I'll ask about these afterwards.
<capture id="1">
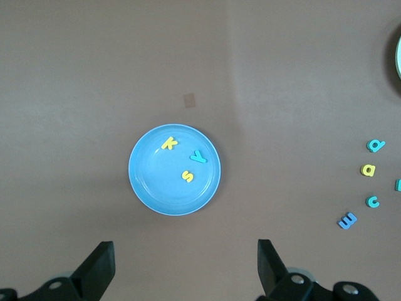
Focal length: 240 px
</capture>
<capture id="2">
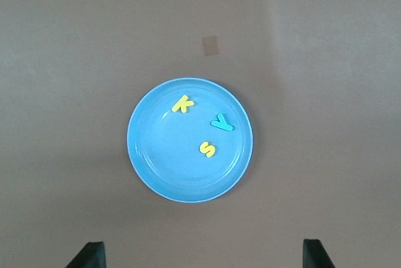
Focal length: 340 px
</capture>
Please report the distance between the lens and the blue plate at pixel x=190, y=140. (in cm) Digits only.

54.2

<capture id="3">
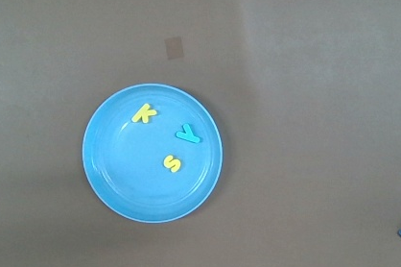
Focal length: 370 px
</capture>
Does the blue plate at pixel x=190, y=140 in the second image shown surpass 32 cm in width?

no

